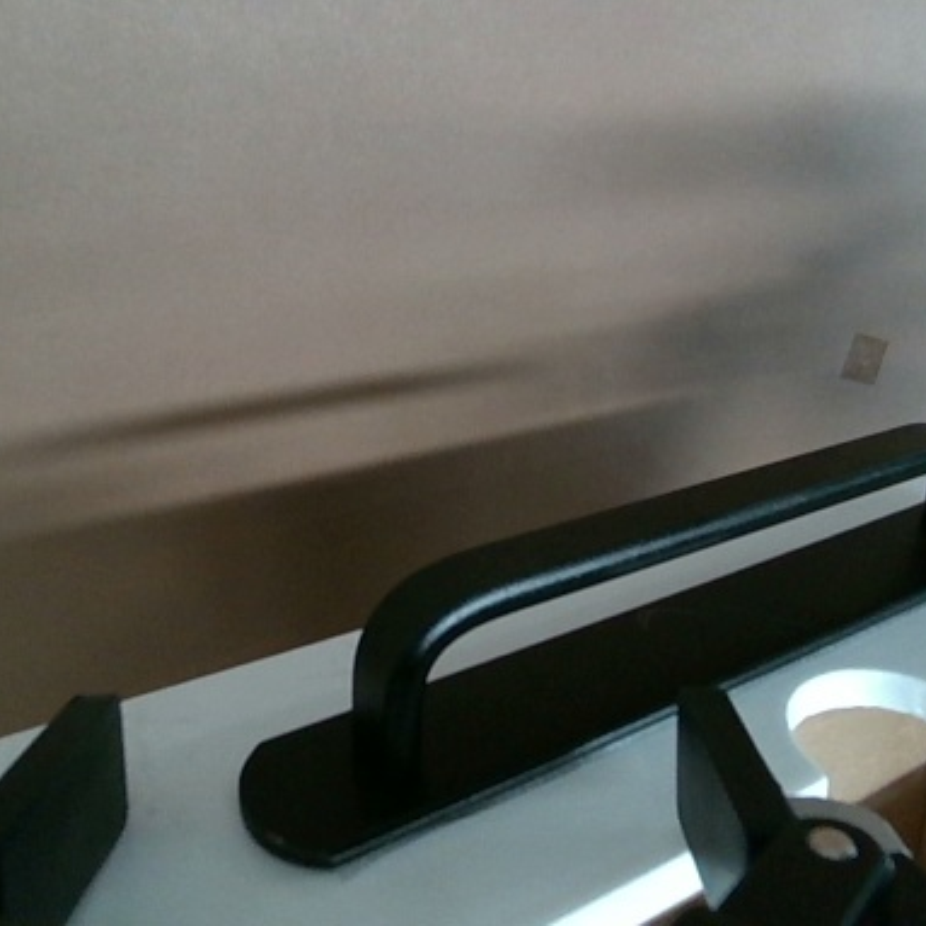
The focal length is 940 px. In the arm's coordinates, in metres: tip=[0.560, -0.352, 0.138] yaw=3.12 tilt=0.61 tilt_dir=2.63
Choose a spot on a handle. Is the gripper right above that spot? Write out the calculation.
Handle: pixel (492, 581)
Going straight down, the gripper lands at: (405, 710)
Offset right in the image ≈ 0.014 m
Offset up in the image ≈ 0.025 m
Image right, in the arm's axes = (cos(yaw), sin(yaw)) = (cos(3.12), sin(3.12)) = (-1.000, 0.022)
Image up, in the arm's axes = (-sin(yaw), cos(yaw)) = (-0.022, -1.000)
Move = offset right × image right + offset up × image up = 0.014 × (-1.000, 0.022) + 0.025 × (-0.022, -1.000) = (-0.015, -0.025) m
Target = tip + move = (0.560, -0.352) + (-0.015, -0.025) = (0.545, -0.377) m
Length of the move = √((-0.015)² + (-0.025)²) = 0.029 m
Lined up (within 0.02 m)? 0.029 ≥ 0.02, so no
